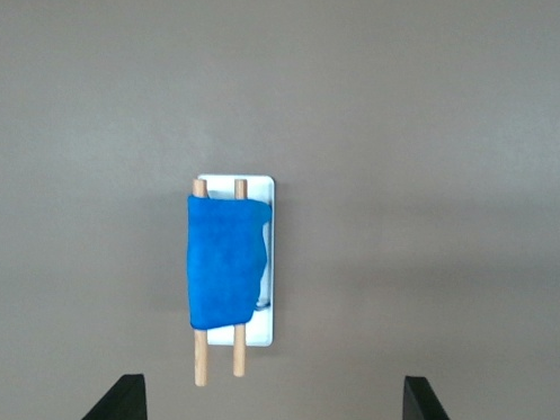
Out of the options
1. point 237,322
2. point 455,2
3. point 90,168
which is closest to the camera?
point 237,322

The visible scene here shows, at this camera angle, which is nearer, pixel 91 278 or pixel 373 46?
pixel 373 46

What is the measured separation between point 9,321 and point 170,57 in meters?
0.448

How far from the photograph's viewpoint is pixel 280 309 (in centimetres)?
62.0

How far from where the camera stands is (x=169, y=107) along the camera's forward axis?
1.999ft

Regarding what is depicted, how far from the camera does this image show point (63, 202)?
2.066 ft

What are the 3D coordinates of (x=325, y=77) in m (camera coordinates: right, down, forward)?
(0.061, -0.177, 0.592)

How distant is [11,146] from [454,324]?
2.203 feet

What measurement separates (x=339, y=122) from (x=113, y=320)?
1.410 feet

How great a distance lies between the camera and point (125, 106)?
613 millimetres

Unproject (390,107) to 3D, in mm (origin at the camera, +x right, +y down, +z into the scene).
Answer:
(149, -137, 588)

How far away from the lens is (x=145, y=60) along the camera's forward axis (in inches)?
23.91

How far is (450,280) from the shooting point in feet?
1.965

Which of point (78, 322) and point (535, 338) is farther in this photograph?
point (78, 322)

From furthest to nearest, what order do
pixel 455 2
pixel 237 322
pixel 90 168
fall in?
pixel 90 168 → pixel 455 2 → pixel 237 322

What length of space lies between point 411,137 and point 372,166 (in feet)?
0.212

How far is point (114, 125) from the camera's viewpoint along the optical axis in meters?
0.617

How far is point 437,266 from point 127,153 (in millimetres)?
459

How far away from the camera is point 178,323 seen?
63.2 centimetres

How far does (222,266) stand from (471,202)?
1.148 feet

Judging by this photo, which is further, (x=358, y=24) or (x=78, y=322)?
(x=78, y=322)

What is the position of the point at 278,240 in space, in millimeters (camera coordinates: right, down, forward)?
(-1, 43, 613)

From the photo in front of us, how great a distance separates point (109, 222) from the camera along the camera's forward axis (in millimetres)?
627
